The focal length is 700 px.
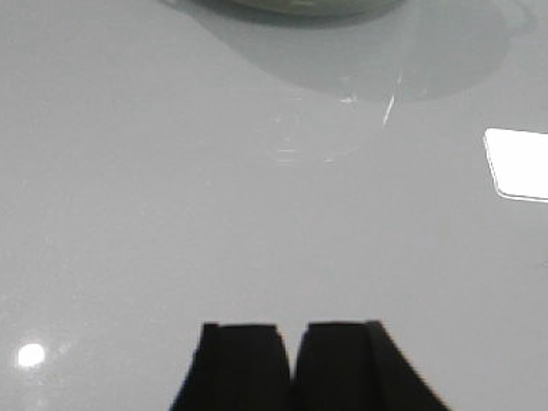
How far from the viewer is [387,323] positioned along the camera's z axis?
1.194 feet

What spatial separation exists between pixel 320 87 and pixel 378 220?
0.436 feet

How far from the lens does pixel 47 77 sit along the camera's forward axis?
0.482m

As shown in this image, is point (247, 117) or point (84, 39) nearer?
point (247, 117)

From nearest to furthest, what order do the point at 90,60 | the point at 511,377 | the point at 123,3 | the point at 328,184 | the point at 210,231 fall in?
1. the point at 511,377
2. the point at 210,231
3. the point at 328,184
4. the point at 90,60
5. the point at 123,3

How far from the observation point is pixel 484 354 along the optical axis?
1.173 feet

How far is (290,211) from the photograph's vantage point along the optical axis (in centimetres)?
41.4

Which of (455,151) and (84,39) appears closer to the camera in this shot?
(455,151)

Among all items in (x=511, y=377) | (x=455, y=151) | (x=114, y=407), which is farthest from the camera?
(x=455, y=151)

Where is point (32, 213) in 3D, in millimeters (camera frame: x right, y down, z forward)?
(-134, 4, 394)

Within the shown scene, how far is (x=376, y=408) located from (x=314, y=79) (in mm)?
434

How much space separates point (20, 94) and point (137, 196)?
0.405 feet

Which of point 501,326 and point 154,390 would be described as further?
point 501,326

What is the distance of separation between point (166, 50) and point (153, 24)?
0.036 m

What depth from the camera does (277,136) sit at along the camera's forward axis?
461 millimetres

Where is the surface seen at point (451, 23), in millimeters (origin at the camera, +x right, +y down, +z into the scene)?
(150, -154, 589)

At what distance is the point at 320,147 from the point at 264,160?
0.040m

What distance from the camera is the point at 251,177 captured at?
43.1cm

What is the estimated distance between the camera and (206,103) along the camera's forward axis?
47.8 centimetres

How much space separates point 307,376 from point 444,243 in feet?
1.040

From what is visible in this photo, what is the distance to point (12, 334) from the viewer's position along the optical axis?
0.340m

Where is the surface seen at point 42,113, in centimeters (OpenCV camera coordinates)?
(-14.9, -5.9, 45.4)

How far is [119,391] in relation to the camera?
1.065ft
